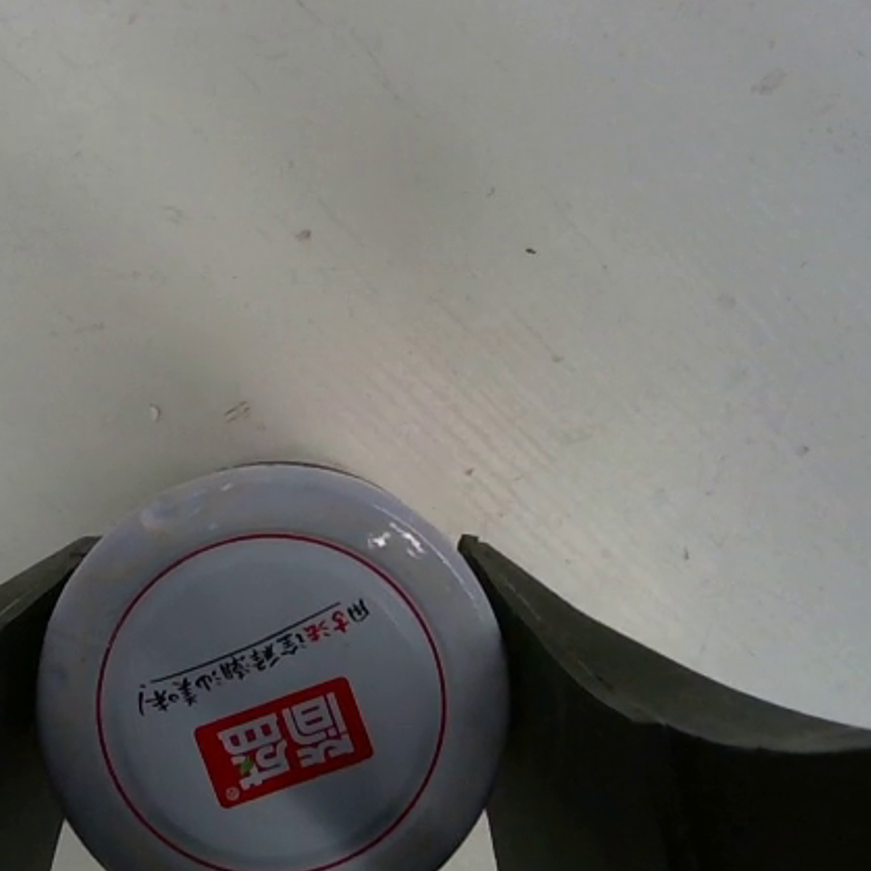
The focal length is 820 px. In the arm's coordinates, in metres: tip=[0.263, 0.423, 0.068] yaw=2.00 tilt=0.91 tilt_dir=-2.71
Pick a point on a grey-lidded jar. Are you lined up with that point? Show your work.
Grey-lidded jar: at (275, 726)
Going straight down, the gripper lands at: (282, 562)
Offset right in the picture ≈ 0.001 m
Offset up in the picture ≈ -0.016 m
Picture right, in the arm's axes = (cos(yaw), sin(yaw)) = (cos(2.00), sin(2.00)) = (-0.416, 0.909)
Picture up, in the arm's axes = (-sin(yaw), cos(yaw)) = (-0.909, -0.416)
Move = offset right × picture right + offset up × picture up = 0.001 × (-0.416, 0.909) + (-0.016) × (-0.909, -0.416) = (0.014, 0.008) m
Goal = tip + move = (0.263, 0.423) + (0.014, 0.008) = (0.277, 0.431) m
Distance to move = √(0.014² + 0.008²) = 0.016 m
Lined up (within 0.02 m)? 0.016 < 0.02, so yes
